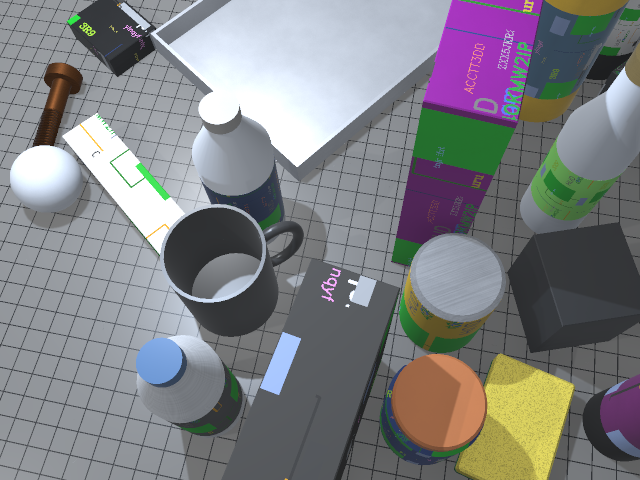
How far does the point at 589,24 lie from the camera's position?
52.5 centimetres

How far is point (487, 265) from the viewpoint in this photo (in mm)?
477

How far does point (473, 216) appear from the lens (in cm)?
46.8

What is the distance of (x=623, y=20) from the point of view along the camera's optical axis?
0.596 m

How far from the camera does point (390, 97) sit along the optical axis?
2.163ft

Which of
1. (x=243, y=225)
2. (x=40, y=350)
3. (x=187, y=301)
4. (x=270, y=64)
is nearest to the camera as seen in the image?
(x=187, y=301)

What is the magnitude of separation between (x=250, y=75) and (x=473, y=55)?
36.9cm

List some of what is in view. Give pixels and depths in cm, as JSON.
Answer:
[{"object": "box", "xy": [114, 34], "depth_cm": 68.8}]

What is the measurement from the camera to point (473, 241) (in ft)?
1.594

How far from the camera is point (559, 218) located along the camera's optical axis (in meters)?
0.566

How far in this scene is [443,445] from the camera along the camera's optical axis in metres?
0.419

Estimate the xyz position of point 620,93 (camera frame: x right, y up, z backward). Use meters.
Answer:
(0.211, 0.103, -0.431)

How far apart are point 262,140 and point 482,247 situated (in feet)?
0.637

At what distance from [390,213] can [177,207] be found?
0.690 ft

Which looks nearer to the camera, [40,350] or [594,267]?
[594,267]

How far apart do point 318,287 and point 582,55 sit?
363 millimetres

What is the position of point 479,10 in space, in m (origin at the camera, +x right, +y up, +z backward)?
(0.101, 0.145, -0.387)

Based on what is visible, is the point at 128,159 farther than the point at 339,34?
No
